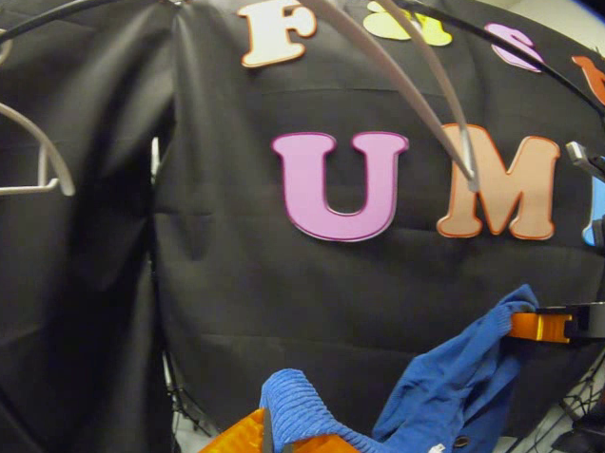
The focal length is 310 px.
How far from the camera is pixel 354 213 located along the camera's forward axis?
69.4 centimetres

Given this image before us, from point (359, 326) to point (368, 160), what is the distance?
443 millimetres

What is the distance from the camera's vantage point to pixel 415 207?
652mm

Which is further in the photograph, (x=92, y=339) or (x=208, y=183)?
(x=208, y=183)

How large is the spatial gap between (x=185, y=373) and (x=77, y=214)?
0.677m

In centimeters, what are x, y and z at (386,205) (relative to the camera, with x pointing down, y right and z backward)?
(-5.8, 19.0, -67.2)

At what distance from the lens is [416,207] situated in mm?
651

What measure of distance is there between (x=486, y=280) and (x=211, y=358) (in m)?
0.787

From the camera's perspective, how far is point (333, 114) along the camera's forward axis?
69.0 cm

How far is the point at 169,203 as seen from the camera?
0.786 m

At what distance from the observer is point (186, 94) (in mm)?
783

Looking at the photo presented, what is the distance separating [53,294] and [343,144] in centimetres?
72.8

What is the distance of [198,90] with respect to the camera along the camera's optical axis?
781 millimetres

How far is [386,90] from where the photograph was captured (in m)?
0.650

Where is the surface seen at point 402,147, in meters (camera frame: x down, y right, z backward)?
(-0.209, 0.228, -0.650)

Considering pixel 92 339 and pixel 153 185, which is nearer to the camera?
pixel 92 339
